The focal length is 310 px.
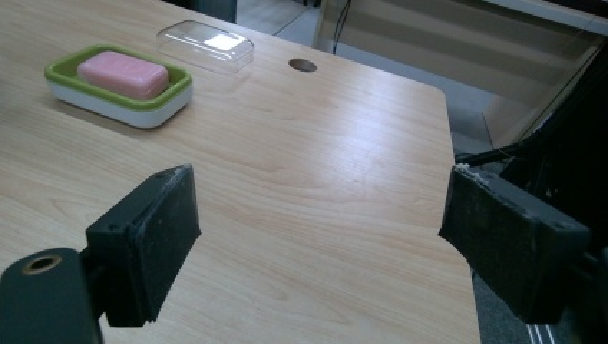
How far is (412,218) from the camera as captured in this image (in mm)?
308

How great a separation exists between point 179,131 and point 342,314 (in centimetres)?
24.8

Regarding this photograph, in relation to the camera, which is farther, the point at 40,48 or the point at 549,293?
the point at 40,48

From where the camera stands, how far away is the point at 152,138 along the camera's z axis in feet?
1.059

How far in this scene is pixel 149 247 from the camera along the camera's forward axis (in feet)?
0.222

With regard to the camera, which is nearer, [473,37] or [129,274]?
[129,274]

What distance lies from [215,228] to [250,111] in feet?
0.602

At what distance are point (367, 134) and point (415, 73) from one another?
5.596ft

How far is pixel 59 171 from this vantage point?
270 mm

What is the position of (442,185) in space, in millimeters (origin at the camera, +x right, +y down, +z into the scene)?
(160, 16, 357)

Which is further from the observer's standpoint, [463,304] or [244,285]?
[463,304]

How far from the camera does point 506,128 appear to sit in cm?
168.7

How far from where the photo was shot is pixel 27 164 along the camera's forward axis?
269mm

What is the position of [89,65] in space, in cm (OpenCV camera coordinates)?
(-22.4, -11.2, 32.4)

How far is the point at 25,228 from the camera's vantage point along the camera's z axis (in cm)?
22.6

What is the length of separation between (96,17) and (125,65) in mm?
261

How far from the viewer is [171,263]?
79mm

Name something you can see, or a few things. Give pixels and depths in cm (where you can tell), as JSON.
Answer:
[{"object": "pink soap bar", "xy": [124, 73], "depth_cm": 32.5}, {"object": "green-rimmed white dish", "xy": [122, 109], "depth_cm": 31.0}, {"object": "clear plastic lid", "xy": [204, 43]}]
